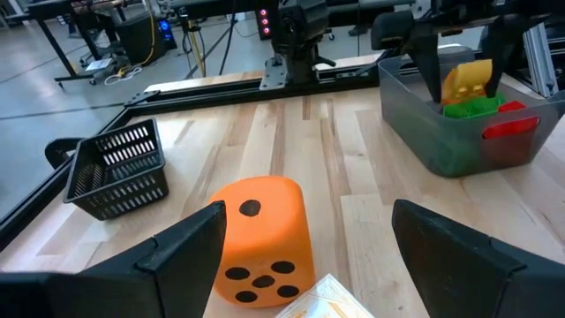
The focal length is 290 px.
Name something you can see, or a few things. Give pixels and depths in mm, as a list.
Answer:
- orange die [260, 234]: 198 mm
- green bricks [467, 108]: 333 mm

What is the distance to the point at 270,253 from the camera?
7.69 inches

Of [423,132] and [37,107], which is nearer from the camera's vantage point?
[423,132]

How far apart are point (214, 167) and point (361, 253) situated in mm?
238

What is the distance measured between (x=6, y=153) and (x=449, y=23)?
11.480ft

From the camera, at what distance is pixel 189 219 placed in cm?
8.8

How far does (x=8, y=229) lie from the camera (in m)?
0.35

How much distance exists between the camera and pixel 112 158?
1.456 feet

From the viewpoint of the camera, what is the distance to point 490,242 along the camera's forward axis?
2.79 inches

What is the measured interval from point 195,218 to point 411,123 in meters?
0.33

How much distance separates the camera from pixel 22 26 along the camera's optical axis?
5543 mm

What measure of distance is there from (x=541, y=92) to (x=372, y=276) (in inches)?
16.39

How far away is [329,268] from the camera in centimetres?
25.7

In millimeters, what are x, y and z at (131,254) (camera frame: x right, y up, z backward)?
(-35, -21, -65)

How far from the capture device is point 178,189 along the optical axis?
381mm

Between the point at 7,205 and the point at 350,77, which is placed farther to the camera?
the point at 7,205

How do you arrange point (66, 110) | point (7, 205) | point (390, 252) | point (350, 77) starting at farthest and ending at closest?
point (66, 110) > point (7, 205) > point (350, 77) > point (390, 252)

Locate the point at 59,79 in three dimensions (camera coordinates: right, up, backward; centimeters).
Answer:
(-313.9, 113.5, -393.2)
